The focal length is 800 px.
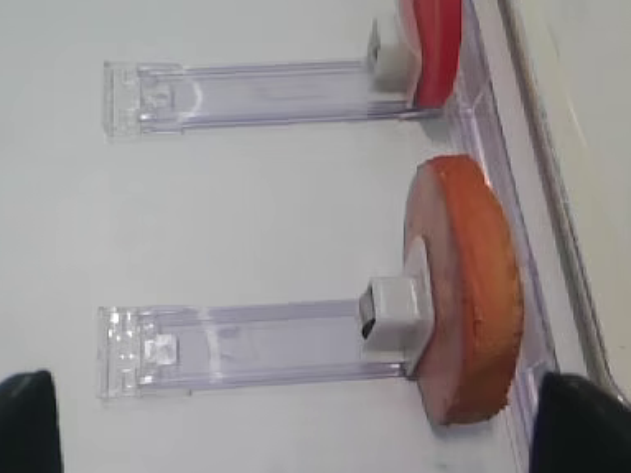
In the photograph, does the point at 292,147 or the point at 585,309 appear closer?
the point at 585,309

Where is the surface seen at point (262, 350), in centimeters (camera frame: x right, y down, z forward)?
(-2.2, 4.7, 33.5)

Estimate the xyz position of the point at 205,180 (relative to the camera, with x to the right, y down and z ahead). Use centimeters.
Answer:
(-5.1, -2.6, 36.8)

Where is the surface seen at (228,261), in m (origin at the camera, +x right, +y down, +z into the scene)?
(-0.038, 0.011, 0.351)

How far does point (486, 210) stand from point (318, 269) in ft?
0.364

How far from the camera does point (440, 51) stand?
332 millimetres

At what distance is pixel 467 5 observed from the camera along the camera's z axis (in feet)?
1.369

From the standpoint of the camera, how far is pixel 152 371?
32.8cm

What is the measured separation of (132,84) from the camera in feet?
1.275

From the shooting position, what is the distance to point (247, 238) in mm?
357

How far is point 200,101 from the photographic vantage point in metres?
0.387

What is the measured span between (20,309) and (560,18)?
30.1 centimetres

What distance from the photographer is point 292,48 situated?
40.4 cm

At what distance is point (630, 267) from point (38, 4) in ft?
1.026

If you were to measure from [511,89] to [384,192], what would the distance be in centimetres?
8.6

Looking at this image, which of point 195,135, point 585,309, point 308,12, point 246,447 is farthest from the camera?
point 308,12

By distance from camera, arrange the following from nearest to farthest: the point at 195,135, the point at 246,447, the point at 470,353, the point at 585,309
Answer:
the point at 470,353 < the point at 246,447 < the point at 585,309 < the point at 195,135

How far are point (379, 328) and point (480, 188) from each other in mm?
71

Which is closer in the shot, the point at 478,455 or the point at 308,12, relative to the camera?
the point at 478,455

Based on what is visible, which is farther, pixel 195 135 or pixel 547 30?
pixel 547 30

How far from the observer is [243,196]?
1.201 ft

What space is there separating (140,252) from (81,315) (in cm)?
3.7

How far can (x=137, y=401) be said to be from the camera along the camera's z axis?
1.059 ft
